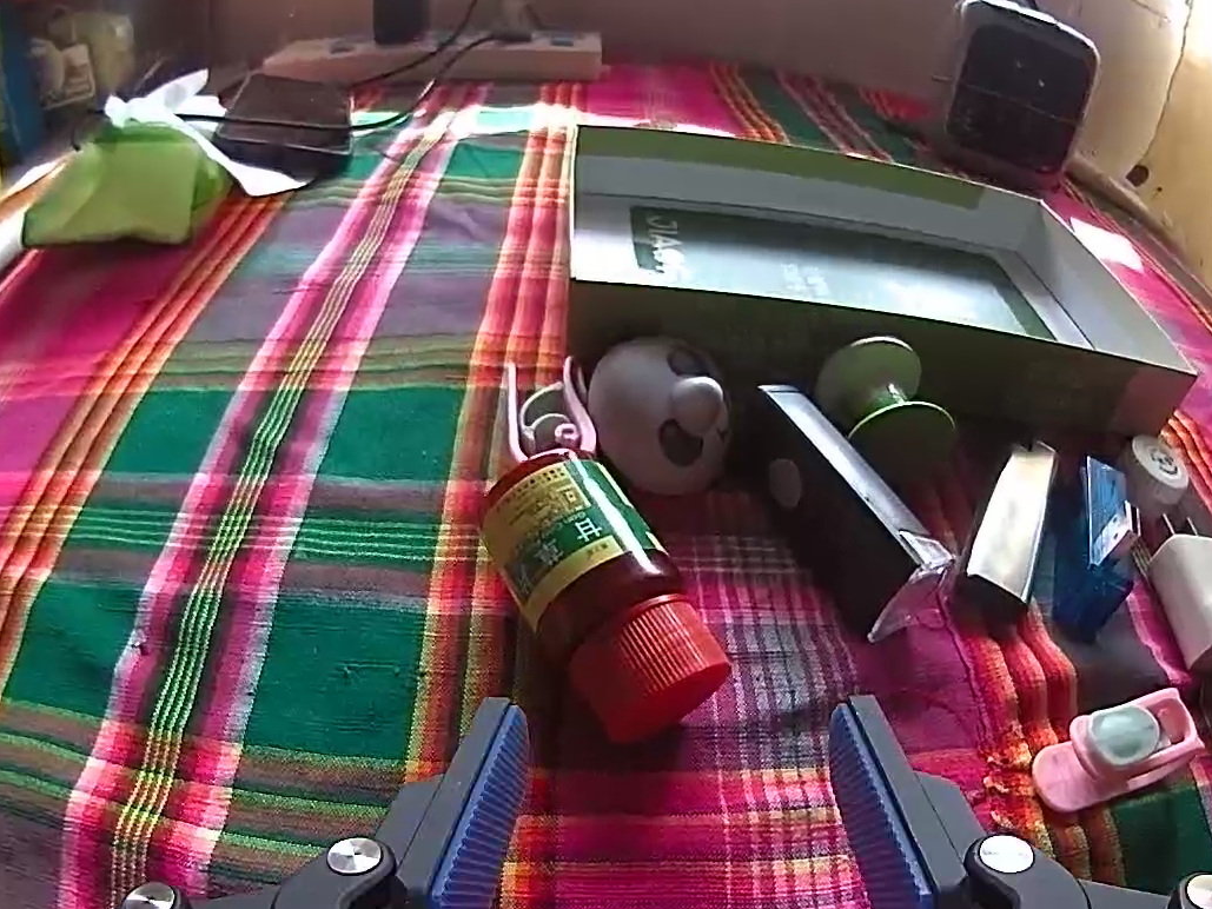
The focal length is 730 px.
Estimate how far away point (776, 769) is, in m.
0.144
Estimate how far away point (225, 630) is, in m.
0.142
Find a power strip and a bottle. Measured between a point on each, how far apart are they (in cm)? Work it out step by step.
Power strip: pixel (549, 53), depth ≈ 42.9 cm
Bottle: pixel (595, 584), depth ≈ 13.1 cm
Difference in the image plane ≈ 35.3 cm
Depth difference = 42.9 - 13.1 = 29.8 cm
Straight-line distance = sqrt(difference in the image plane^2 + depth difference^2) = sqrt(35.3^2 + 29.8^2) = 46.2 cm
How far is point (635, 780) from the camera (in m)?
0.137
